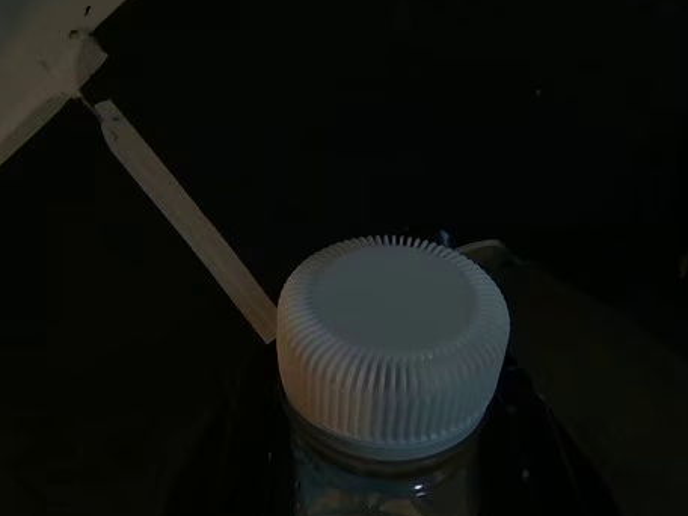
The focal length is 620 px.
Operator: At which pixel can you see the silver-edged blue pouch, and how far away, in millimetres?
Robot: silver-edged blue pouch not found
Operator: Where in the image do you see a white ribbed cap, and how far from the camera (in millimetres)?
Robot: (391,344), 68 millimetres
